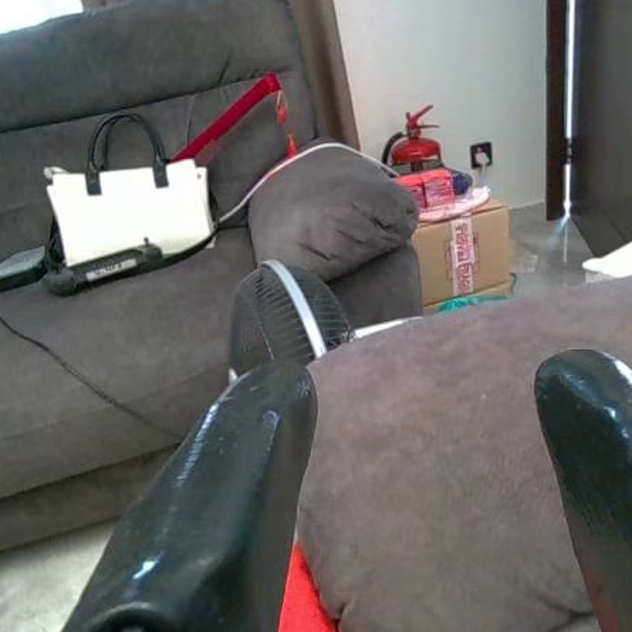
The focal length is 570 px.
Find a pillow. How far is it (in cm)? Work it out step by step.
Pixel: (333, 212)
Opposite edges: (256, 249), (393, 181)
Size in pixels = sqrt((393 - 256)**2 + (249 - 181)**2) = 153 px
Real size ~ 25.0 cm
Depth = focal length * real size / size in pixels = 570 * 25.0 / 153 = 93.1 cm
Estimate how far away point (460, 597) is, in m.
0.373
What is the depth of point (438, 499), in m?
0.389
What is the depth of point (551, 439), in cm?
9.8
